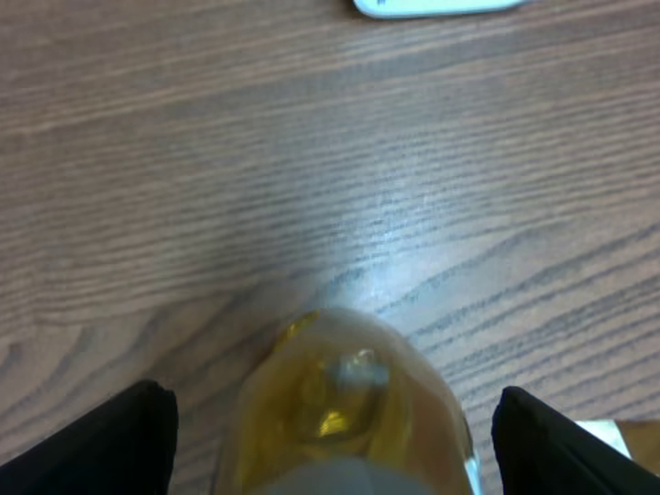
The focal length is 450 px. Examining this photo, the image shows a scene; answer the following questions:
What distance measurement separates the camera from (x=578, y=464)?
0.215ft

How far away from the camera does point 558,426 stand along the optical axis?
7.3 cm

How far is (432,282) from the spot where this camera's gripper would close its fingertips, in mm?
111

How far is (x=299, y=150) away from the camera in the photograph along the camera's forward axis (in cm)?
20.1

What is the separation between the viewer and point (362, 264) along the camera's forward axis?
195 millimetres

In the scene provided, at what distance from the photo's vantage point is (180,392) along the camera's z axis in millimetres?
186

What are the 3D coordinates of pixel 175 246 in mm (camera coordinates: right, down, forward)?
(-67, 0, 194)

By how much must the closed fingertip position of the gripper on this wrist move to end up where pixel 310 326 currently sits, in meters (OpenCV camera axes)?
(-0.008, 0.000, 0.094)

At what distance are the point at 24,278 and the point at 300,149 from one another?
132mm

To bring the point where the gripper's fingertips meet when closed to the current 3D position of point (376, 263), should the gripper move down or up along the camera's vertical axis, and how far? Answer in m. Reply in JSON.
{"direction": "up", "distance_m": 0.027}

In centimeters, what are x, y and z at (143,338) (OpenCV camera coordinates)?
(-7.9, 3.9, 18.9)

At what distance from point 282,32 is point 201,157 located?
0.231ft

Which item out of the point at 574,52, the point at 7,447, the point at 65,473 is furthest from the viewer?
the point at 574,52

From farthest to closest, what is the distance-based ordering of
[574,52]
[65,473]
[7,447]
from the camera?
[574,52] → [7,447] → [65,473]

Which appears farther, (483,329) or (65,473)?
(483,329)

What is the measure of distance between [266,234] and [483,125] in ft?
0.36

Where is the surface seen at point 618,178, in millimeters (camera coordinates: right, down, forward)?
(133, -32, 203)

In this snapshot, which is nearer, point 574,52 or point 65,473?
point 65,473

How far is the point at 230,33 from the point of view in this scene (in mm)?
208

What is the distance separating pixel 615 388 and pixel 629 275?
0.05 metres

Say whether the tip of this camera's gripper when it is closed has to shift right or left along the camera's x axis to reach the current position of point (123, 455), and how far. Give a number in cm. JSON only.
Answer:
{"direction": "left", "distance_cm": 3.6}

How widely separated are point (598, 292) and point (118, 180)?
8.60 inches

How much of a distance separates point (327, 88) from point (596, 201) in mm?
133

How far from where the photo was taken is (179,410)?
0.18 meters

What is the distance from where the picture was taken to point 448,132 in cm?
20.4

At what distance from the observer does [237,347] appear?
0.19 metres

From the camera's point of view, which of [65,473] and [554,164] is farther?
[554,164]
